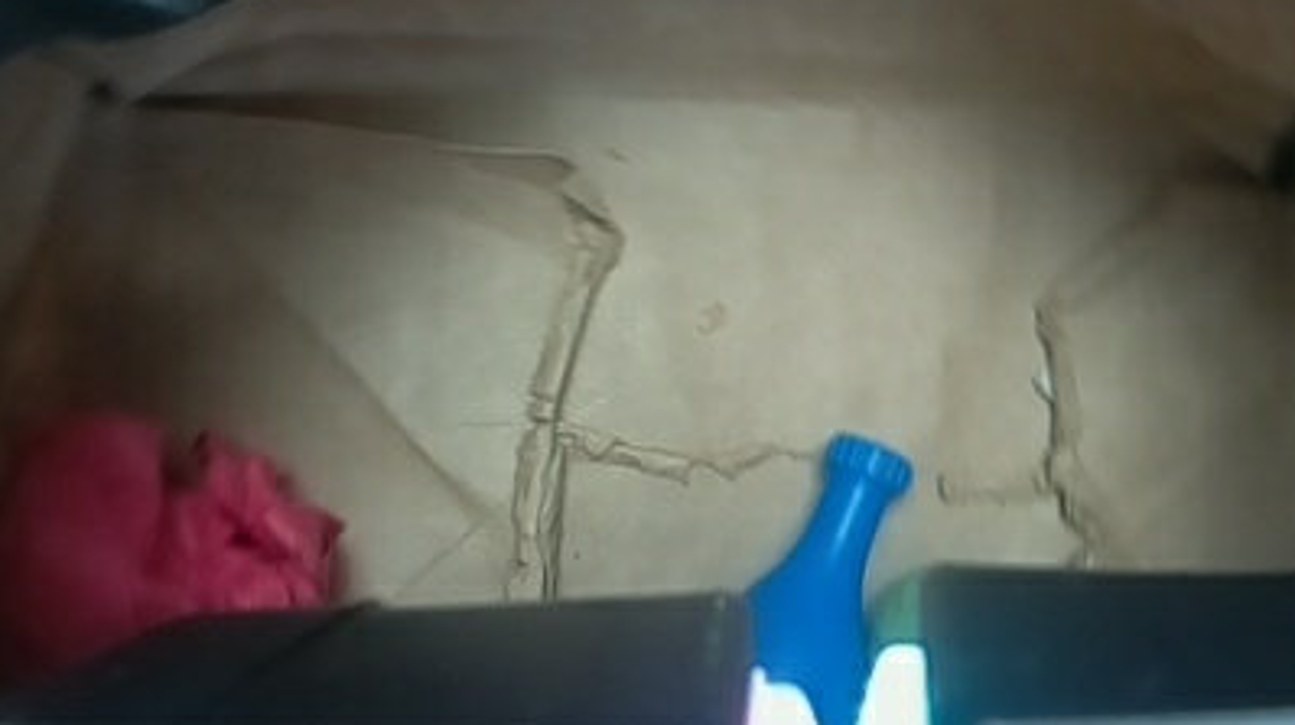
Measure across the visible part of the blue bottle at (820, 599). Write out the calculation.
Physical size ≈ 2.0 cm
Opposite edges: (758, 585), (859, 609)
Size in pixels = √((859 - 758)² + (609 - 585)²) = 104 px
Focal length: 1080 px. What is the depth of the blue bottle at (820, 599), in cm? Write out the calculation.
Distance = focal length × physical size / size in pixels = 1080 × 2.0 / 104 = 20.8 cm
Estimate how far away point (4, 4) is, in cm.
9.7
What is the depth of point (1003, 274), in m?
0.222
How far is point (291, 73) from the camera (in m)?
0.204
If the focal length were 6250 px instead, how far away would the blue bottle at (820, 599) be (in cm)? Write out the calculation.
Distance = focal length × physical size / size in pixels = 6250 × 2.0 / 104 = 120.2 cm
